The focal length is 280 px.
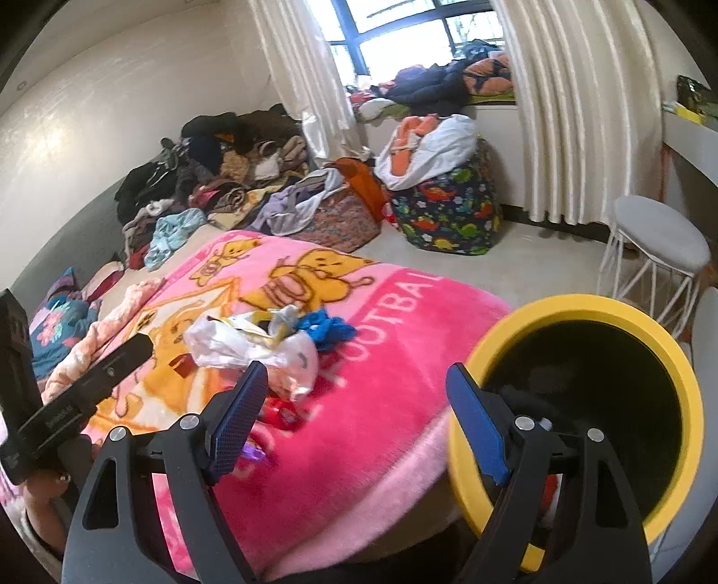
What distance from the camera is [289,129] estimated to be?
63.50 inches

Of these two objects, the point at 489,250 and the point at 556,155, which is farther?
the point at 489,250

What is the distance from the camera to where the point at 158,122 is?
1.523 m

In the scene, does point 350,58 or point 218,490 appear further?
point 350,58

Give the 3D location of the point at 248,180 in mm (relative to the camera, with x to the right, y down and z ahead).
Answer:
(-690, -728, 1551)

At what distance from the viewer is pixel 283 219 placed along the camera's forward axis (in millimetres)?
1334

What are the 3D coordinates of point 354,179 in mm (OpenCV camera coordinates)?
(-15, -674, 1514)

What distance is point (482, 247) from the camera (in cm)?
115.8

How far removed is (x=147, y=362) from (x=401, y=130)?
121.1cm

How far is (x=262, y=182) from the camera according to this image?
158.6cm

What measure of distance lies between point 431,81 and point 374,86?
707 millimetres

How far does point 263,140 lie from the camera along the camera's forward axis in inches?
58.99

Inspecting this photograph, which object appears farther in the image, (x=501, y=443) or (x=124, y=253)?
(x=124, y=253)

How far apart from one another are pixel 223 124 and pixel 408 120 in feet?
3.650

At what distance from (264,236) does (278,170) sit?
110.0cm

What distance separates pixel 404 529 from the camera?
0.594ft

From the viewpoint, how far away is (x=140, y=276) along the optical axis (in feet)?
3.475

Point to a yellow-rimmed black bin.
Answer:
(584, 404)
